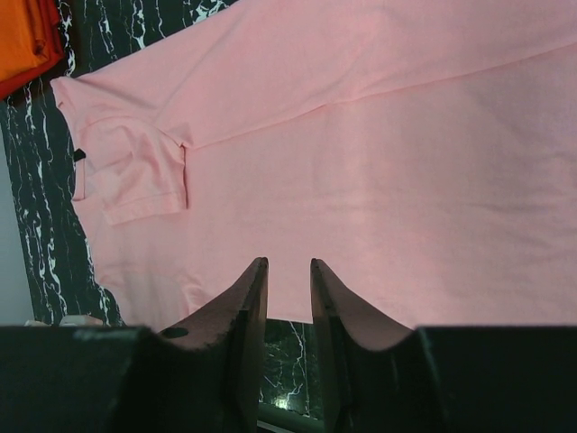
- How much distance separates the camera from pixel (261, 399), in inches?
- about 15.8 in
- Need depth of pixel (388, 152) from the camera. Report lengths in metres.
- about 0.288 m
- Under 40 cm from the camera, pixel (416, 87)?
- yes
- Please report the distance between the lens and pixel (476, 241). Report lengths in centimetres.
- about 26.7 cm
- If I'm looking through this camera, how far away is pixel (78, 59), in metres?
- about 0.481 m
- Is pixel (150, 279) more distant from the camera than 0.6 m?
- no
